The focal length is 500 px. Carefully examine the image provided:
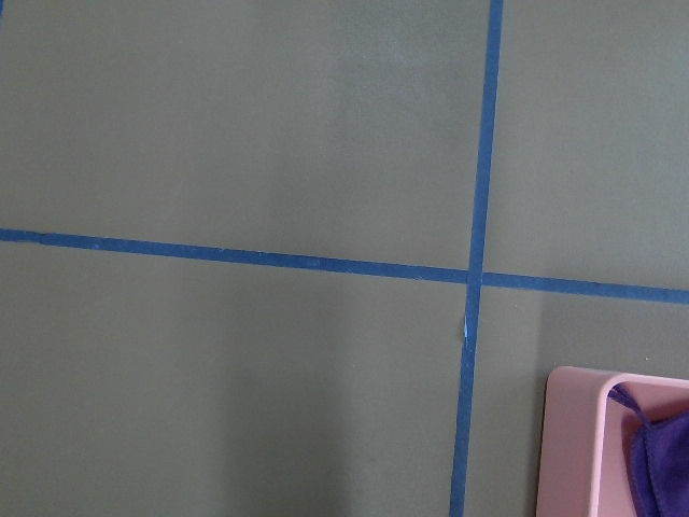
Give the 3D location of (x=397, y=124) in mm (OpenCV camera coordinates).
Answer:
(40, -102, 383)

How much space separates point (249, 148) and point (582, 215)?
258 millimetres

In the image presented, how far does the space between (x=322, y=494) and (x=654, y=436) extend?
239 mm

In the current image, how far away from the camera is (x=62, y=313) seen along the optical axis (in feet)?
1.259

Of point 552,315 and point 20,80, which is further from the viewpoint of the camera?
point 20,80

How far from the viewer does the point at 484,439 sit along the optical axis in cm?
36.3

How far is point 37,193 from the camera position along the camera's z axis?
1.285 ft

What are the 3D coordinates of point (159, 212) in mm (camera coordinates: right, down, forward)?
(-144, -34, 386)

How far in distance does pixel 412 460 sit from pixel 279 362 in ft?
0.399

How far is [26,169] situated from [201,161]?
14.1 cm

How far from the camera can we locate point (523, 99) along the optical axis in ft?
1.247

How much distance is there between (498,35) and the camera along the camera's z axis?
384 millimetres

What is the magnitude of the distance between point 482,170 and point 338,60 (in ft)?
0.462

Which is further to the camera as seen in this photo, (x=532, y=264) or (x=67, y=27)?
(x=67, y=27)

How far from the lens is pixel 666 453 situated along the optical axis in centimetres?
34.8

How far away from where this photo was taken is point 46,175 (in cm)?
39.2

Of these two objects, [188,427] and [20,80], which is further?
[20,80]

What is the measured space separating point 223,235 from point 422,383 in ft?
0.616

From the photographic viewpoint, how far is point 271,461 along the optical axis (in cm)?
36.9

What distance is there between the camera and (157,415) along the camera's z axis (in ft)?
1.230

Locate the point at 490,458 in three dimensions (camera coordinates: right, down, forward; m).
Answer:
(0.105, 0.147, 0.362)
